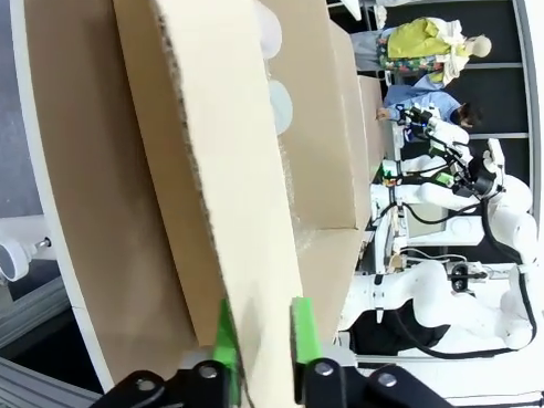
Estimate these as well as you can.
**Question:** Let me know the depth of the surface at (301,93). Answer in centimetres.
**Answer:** approximately 50.3cm

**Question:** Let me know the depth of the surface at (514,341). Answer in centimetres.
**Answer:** approximately 104.9cm

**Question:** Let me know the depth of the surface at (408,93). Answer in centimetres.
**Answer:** approximately 296.5cm

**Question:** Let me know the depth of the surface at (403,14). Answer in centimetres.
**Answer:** approximately 437.1cm

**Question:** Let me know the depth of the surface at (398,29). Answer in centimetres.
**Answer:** approximately 291.0cm

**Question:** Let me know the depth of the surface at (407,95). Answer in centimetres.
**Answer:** approximately 297.2cm

